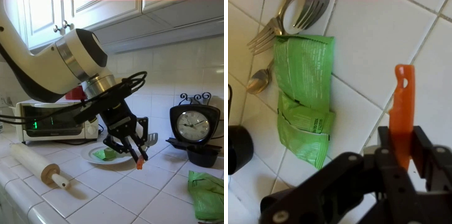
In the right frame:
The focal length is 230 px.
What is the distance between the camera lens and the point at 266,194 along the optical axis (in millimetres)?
461

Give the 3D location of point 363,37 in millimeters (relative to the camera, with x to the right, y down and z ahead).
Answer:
(27, -85, 259)

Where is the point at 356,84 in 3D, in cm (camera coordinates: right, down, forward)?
(2.1, -3.3, 27.9)

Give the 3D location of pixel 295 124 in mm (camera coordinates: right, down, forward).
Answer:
(-61, 17, 319)

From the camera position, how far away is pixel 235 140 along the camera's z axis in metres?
0.41

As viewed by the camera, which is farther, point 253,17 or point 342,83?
point 253,17

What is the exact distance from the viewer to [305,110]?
12.32 inches

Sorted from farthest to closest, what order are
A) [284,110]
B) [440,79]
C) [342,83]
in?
[284,110], [342,83], [440,79]

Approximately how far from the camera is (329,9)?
10.90 inches

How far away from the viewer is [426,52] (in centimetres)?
22.1

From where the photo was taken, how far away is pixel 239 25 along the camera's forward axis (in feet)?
1.25

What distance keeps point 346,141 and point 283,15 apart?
18.5 centimetres

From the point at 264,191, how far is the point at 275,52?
0.943 feet

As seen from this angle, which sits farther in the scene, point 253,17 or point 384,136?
point 253,17

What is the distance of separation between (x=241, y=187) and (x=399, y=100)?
463 millimetres

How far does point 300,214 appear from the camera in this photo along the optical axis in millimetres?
85

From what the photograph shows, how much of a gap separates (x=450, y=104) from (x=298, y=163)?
25.6 centimetres

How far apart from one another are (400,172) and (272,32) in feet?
1.00

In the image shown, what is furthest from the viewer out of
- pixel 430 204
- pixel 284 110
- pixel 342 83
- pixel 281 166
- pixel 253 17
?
pixel 281 166

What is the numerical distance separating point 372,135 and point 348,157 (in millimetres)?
167

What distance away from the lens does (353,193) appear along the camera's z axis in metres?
0.12

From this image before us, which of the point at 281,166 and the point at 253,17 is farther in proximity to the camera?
the point at 281,166

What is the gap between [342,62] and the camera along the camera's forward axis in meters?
0.28
